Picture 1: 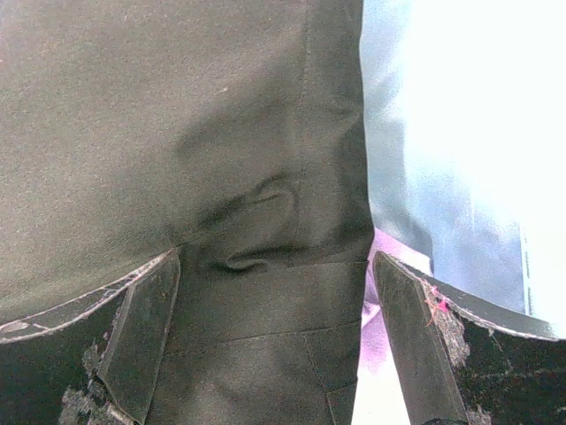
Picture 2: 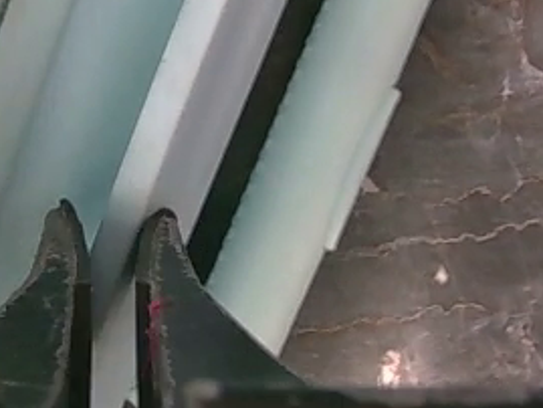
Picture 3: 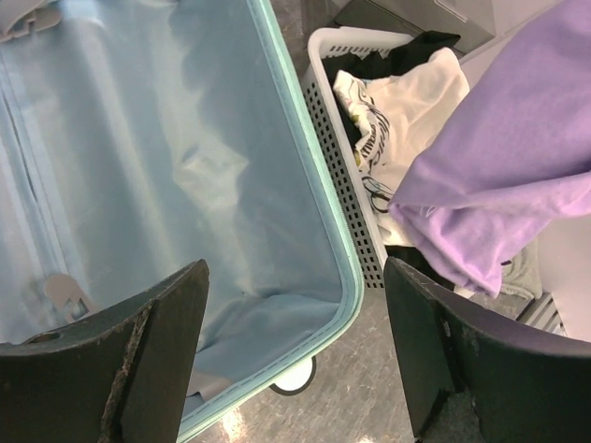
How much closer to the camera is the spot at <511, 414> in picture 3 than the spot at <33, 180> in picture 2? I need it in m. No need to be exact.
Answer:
0.09 meters
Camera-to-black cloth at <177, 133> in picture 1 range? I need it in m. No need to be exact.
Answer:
0.15 meters
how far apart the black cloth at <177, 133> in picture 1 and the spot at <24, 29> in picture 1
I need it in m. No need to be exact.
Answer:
0.08 meters
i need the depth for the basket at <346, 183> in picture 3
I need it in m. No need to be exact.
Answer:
0.41 meters
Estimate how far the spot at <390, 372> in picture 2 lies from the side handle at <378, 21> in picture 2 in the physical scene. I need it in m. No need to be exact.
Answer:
0.09 meters
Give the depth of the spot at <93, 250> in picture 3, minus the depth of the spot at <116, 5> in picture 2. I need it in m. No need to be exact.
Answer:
0.17 meters
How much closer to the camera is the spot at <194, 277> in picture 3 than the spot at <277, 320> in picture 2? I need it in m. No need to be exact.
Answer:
0.06 meters
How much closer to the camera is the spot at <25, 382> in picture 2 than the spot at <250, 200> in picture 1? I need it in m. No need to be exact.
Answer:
0.08 meters
